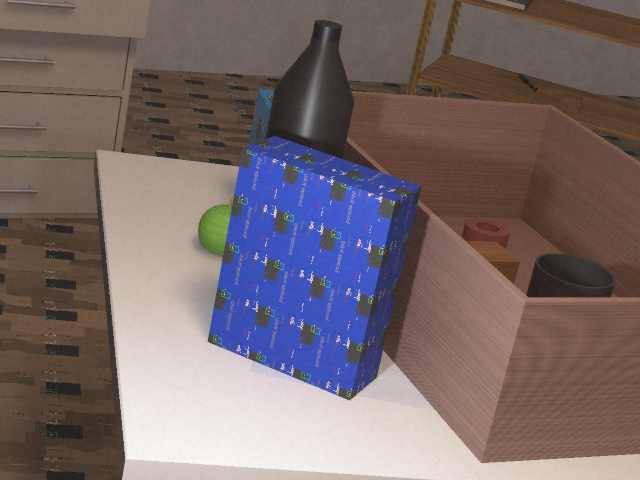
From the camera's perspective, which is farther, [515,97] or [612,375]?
[515,97]

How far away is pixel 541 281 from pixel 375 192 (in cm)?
28.6

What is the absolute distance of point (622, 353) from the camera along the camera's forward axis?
51.51 inches

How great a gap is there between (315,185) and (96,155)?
63.5 cm

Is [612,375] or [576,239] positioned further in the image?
[576,239]

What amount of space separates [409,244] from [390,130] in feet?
1.328

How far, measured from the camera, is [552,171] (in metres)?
1.882

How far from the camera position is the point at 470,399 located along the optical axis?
1317 millimetres

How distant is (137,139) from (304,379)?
2.630m

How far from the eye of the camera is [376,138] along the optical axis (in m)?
1.806

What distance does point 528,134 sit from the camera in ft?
6.223

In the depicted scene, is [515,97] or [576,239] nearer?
[576,239]

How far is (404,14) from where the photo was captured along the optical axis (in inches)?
194.50

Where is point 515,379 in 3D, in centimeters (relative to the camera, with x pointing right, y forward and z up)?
(18.0, 127.0, -12.8)

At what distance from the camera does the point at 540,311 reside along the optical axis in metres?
1.247

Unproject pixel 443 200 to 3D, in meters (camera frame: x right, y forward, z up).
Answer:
(0.169, 1.888, 0.054)

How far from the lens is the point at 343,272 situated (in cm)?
132.6
